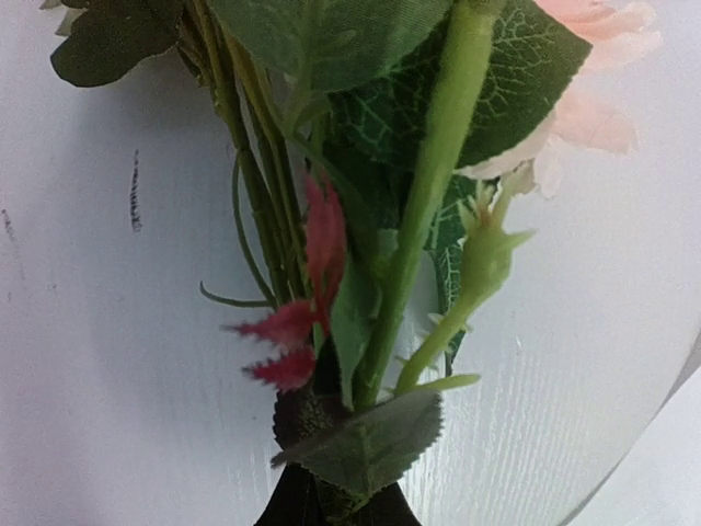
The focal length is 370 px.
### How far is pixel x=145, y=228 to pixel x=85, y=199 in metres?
Close to 0.027 m.

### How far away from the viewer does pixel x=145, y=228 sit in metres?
The depth is 0.107 m.

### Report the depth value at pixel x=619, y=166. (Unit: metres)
I'd estimate 0.115 m.

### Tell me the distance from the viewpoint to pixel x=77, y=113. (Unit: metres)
Close to 0.105 m.

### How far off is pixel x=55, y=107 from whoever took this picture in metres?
Around 0.104 m.

